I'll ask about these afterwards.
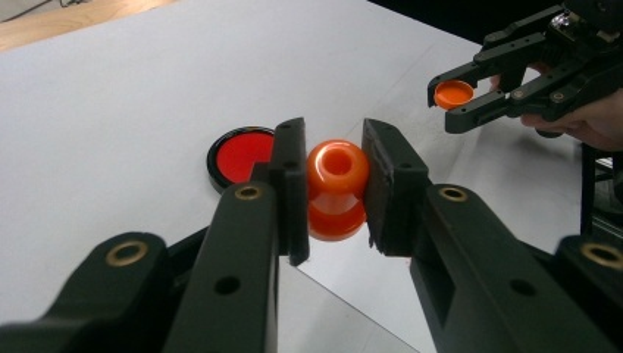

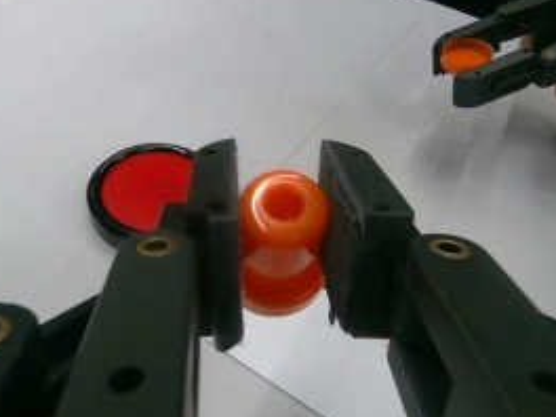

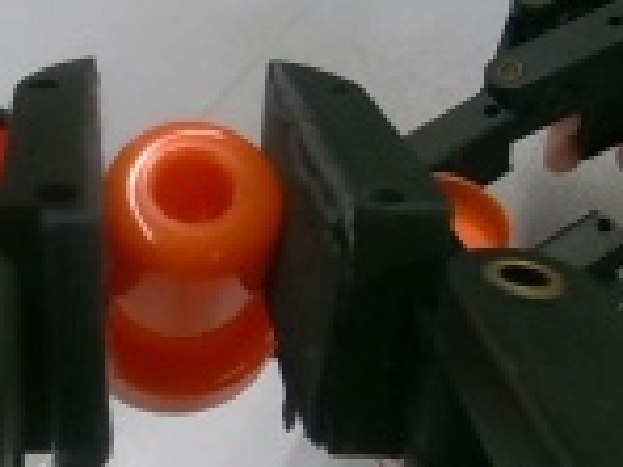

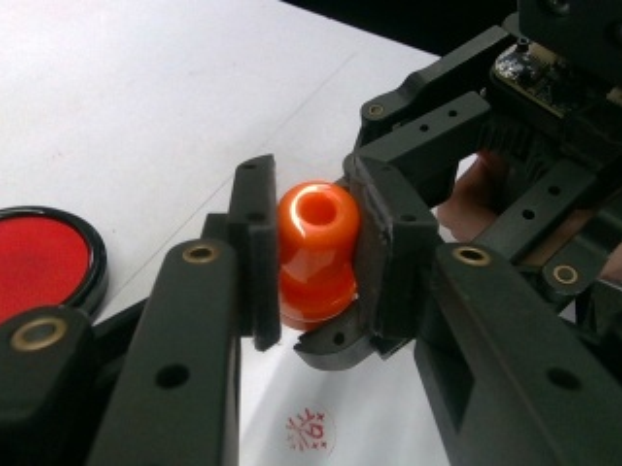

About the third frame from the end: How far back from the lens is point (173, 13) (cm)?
37.0 centimeters

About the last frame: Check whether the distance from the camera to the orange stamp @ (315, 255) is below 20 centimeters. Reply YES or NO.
YES

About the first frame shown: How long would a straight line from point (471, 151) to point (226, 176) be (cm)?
22.2 centimeters

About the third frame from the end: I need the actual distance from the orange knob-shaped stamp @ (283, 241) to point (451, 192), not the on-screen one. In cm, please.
22.3 centimeters

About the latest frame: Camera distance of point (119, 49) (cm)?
31.5 centimeters

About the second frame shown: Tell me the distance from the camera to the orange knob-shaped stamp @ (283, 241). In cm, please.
9.1 centimeters

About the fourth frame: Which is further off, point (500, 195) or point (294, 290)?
point (500, 195)

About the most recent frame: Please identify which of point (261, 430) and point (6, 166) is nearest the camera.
point (261, 430)

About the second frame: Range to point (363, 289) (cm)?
8.2 centimeters

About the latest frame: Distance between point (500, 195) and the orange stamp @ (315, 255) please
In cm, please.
10.7 centimeters

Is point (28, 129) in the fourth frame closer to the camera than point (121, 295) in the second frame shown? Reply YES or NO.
NO

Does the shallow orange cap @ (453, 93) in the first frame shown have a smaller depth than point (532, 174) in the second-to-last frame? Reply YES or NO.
YES

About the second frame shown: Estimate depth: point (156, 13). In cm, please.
36.4 centimeters

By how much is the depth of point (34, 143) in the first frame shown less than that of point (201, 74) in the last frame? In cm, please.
8.8 centimeters

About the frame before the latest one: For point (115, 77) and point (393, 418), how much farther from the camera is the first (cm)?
19.1 centimeters

